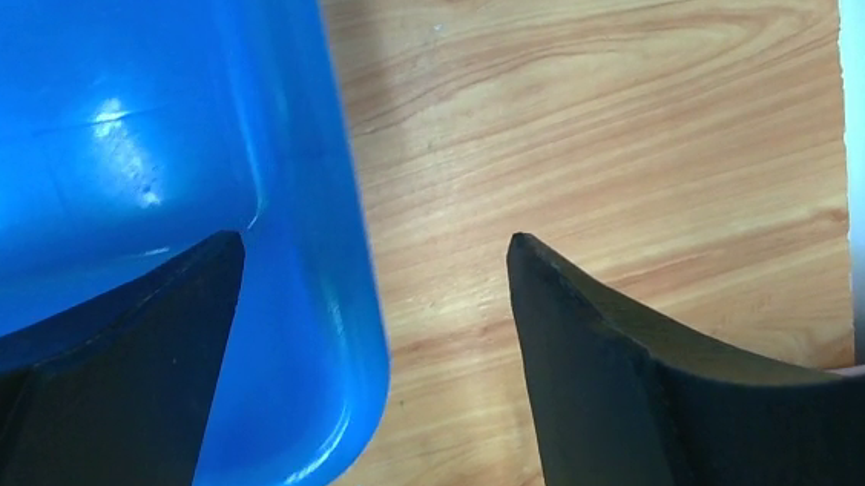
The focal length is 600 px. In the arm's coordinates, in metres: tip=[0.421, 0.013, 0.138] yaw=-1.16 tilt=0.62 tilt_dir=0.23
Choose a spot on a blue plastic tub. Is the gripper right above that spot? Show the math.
Blue plastic tub: pixel (124, 98)
Going straight down, the gripper lands at: (366, 217)
Gap right in the image: about -0.091 m
Gap up in the image: about 0.022 m
Image right, in the arm's axes = (cos(yaw), sin(yaw)) = (cos(-1.16), sin(-1.16)) = (0.399, -0.917)
Image up, in the arm's axes = (-sin(yaw), cos(yaw)) = (0.917, 0.399)
Move = gap right * image right + gap up * image up = -0.091 * (0.399, -0.917) + 0.022 * (0.917, 0.399) = (-0.016, 0.092) m
Target = tip + move = (0.421, 0.013) + (-0.016, 0.092) = (0.405, 0.105) m
Length of the move = sqrt((-0.016)^2 + 0.092^2) = 0.093 m
Lined up (within 0.02 m)? 0.093 >= 0.02, so no
